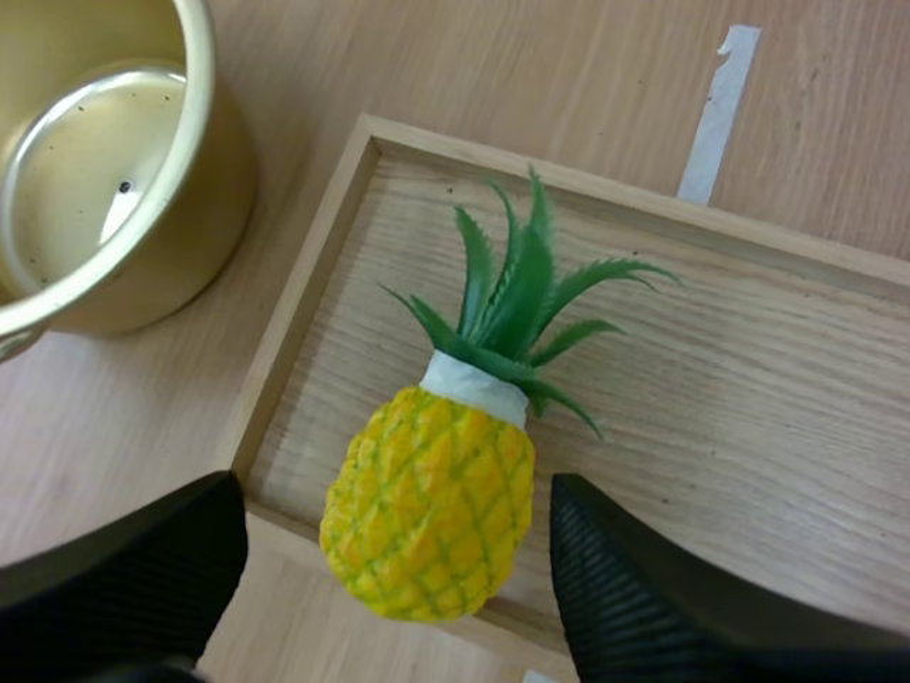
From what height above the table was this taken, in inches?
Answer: about 8.3 inches
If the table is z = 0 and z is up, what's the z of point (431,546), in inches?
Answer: about 2.6 inches
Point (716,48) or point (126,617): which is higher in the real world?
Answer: point (126,617)
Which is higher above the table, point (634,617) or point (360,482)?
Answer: point (634,617)
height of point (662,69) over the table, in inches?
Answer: about 0.0 inches
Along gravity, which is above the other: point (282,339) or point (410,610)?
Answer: point (410,610)
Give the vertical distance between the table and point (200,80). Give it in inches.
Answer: about 2.9 inches
